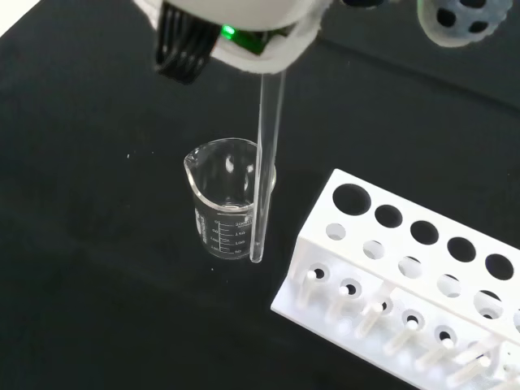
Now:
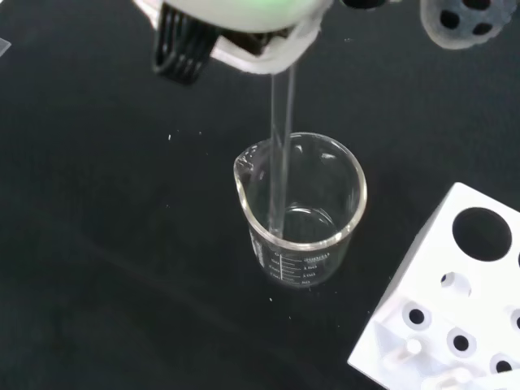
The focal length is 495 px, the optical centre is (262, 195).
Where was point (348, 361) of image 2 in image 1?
[271, 307]
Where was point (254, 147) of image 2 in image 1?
[197, 149]
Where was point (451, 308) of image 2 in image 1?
[333, 244]
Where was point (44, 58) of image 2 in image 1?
[19, 99]
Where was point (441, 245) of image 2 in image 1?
[326, 207]
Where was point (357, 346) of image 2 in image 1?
[277, 295]
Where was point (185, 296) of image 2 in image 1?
[145, 271]
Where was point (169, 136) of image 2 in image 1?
[128, 155]
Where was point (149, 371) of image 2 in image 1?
[119, 327]
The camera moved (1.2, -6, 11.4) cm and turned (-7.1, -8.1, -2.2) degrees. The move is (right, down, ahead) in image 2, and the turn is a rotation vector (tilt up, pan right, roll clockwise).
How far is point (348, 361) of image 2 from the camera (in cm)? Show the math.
Same point in image 1: (271, 307)
Lens distortion: small
Without the rotation = (271, 307) rotated by (7.1, 8.1, 2.2) degrees = (338, 246)
Disparity in y = 246 - 361 = -115 px
Pixels from centre = 246 - 195 = 51 px
Depth = (focal length * move down - pixels from centre * move ahead) / disparity = (495 * (-6) - 51 * 11.4) / (-115) = (-2970 - 581.4) / (-115) = -3551.4 / (-115) = 30.9 cm
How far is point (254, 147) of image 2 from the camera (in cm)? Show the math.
Same point in image 1: (197, 149)
Lens distortion: small
Without the rotation = (197, 149) rotated by (7.1, 8.1, 2.2) degrees = (270, 85)
Disparity in y = 85 - 147 = -62 px
Pixels from centre = 85 - 195 = -110 px
Depth = (focal length * move down - pixels from centre * move ahead) / disparity = (495 * (-6) - (-110) * 11.4) / (-62) = (-2970 - (-1254)) / (-62) = -1716 / (-62) = 27.7 cm
